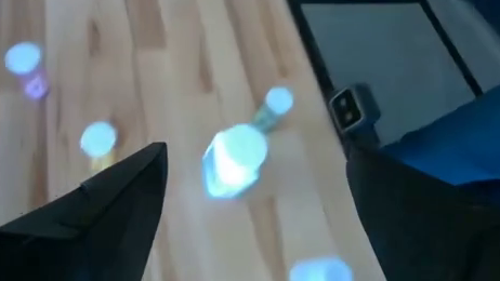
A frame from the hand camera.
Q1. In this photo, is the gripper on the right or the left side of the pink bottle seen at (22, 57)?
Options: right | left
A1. right

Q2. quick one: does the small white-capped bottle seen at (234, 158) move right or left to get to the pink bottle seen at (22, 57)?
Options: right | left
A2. left

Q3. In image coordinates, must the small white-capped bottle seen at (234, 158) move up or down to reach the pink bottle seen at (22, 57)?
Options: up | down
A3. up

